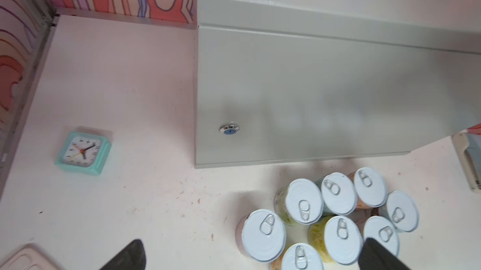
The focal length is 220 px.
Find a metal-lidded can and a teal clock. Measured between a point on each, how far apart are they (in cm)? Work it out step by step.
Metal-lidded can: pixel (261, 233), depth ≈ 35.7 cm
Teal clock: pixel (83, 154), depth ≈ 37.2 cm
Offset across the image ≈ 32.5 cm
Depth offset = 37.2 - 35.7 = 1.5 cm
Straight-line distance = sqrt(offset across the image^2 + depth offset^2) = sqrt(32.5^2 + 1.5^2) = 32.5 cm
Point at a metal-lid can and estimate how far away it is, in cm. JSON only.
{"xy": [400, 211], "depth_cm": 43.3}
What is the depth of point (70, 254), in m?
0.34
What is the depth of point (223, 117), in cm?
26.2
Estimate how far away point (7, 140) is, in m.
0.41
